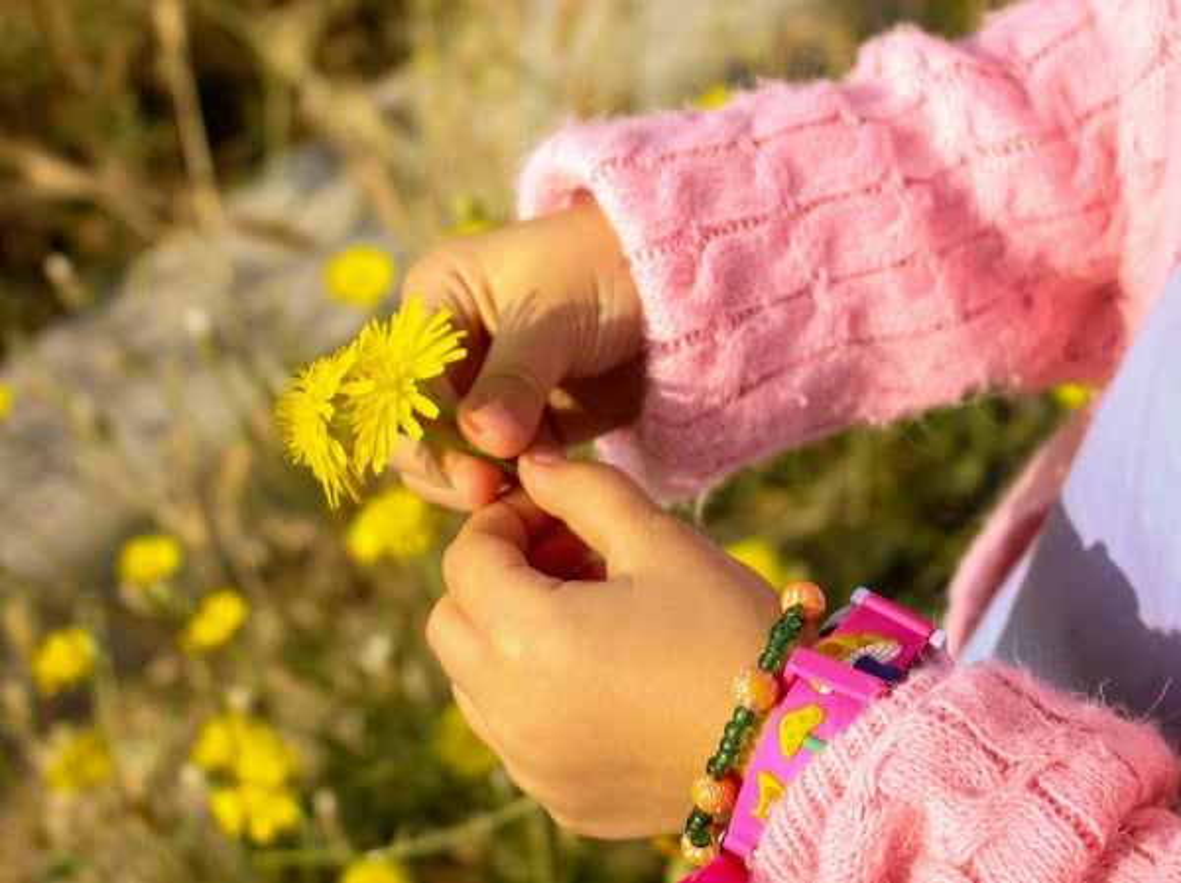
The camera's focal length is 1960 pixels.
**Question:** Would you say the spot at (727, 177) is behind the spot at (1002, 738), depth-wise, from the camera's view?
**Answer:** Yes.

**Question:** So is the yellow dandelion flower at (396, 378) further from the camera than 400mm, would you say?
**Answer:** No.

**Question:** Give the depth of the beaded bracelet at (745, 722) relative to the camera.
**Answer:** 294mm.

